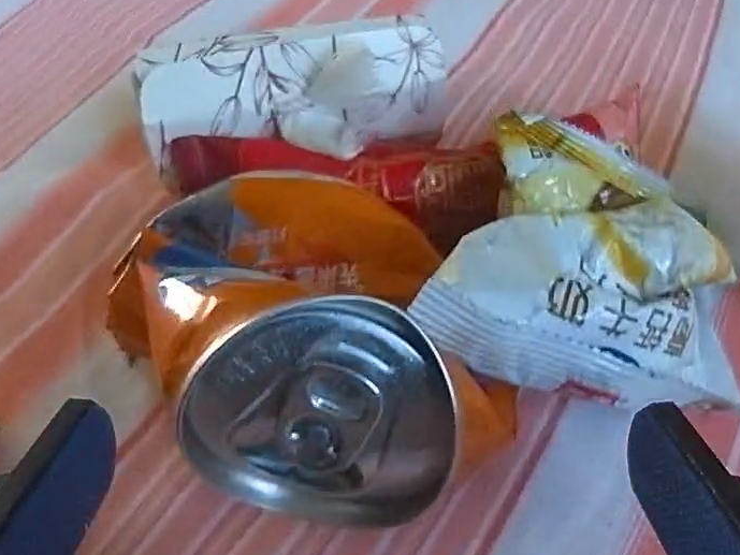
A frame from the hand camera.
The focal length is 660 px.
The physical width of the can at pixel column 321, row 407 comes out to 0.048 meters.
